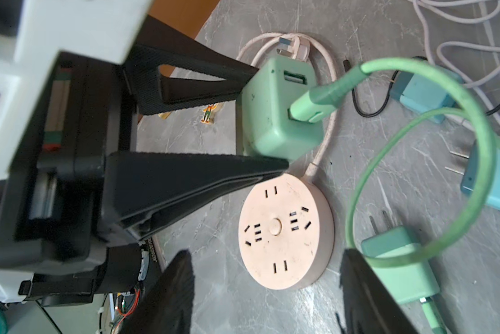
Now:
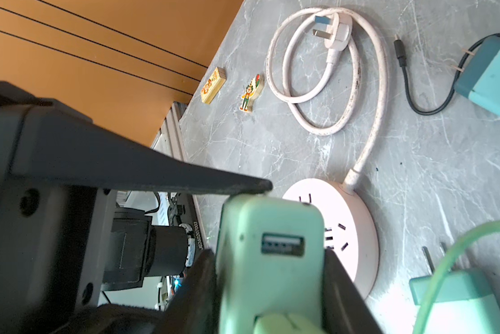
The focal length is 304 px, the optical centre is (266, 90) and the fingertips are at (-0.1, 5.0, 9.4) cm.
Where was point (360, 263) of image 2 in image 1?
[321, 238]
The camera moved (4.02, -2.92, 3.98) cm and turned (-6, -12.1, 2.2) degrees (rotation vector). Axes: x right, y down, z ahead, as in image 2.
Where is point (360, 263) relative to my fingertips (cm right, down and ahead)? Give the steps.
Same point in image 1: (321, 238)
Lens distortion: small
With the camera's turn undone = (321, 238) rotated by (6, 12.1, -2.2) degrees = (392, 205)
Shift in y = 205 - 263 = -58 px
Pixels from centre = 205 - 90 = 115 px
Depth = (focal length * move down - pixels from centre * move ahead) / shift = (304 * (-2.92) - 115 * 3.98) / (-58) = (-887.68 - 457.7) / (-58) = -1345.38 / (-58) = 23.2 cm
Right of the camera ≈ 7.2 cm
Down from the camera ≈ 12.4 cm
From the fingertips = (right, down, depth) - fingertips = (7.2, 12.4, 23.2) - (-0.1, 5.0, 9.4) = (7.3, 7.4, 13.8) cm
If I closed now, would that point be between the fingertips? no
